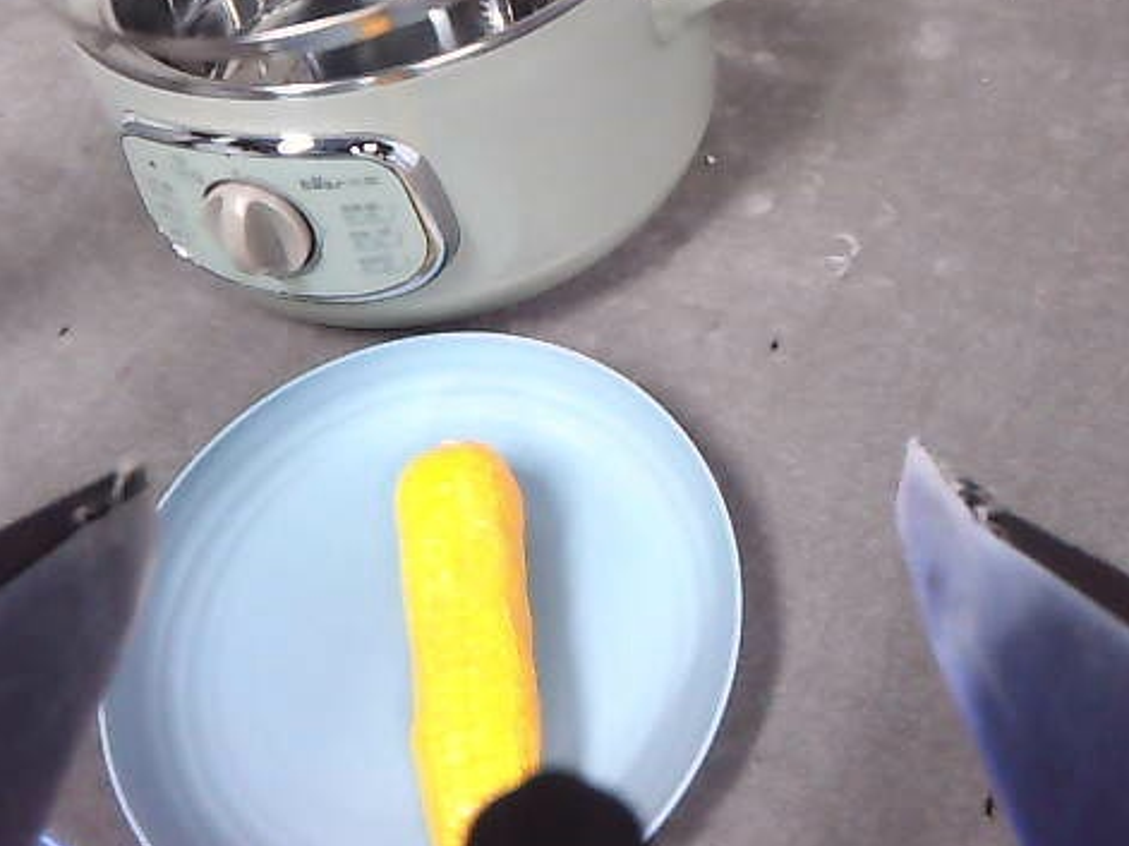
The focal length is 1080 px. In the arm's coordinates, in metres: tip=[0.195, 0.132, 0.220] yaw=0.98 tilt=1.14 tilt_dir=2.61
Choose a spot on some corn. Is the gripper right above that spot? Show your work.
Corn: at (478, 732)
Spot straight below the gripper: below the image
Gap right in the image ≈ -0.038 m
Gap up in the image ≈ 0.043 m
Image right, in the arm's axes = (cos(yaw), sin(yaw)) = (cos(0.98), sin(0.98)) = (0.557, 0.830)
Image up, in the arm's axes = (-sin(yaw), cos(yaw)) = (-0.830, 0.557)
Move = gap right × image right + gap up × image up = -0.038 × (0.557, 0.830) + 0.043 × (-0.830, 0.557) = (-0.057, -0.008) m
Target = tip + move = (0.195, 0.132) + (-0.057, -0.008) = (0.138, 0.124) m
Length of the move = √((-0.057)² + (-0.008)²) = 0.058 m
Lined up (within 0.02 m)? 0.058 ≥ 0.02, so no
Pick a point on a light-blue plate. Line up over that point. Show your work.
Light-blue plate: at (260, 698)
Spot straight below the gripper: below the image
Gap right in the image ≈ -0.115 m
Gap up in the image ≈ 0.069 m
Image right, in the arm's axes = (cos(yaw), sin(yaw)) = (cos(0.98), sin(0.98)) = (0.557, 0.830)
Image up, in the arm's axes = (-sin(yaw), cos(yaw)) = (-0.830, 0.557)
Move = gap right × image right + gap up × image up = -0.115 × (0.557, 0.830) + 0.069 × (-0.830, 0.557) = (-0.121, -0.057) m
Target = tip + move = (0.195, 0.132) + (-0.121, -0.057) = (0.074, 0.075) m
Length of the move = √((-0.121)² + (-0.057)²) = 0.134 m
Lined up already (within 0.02 m)? 0.134 ≥ 0.02, so no
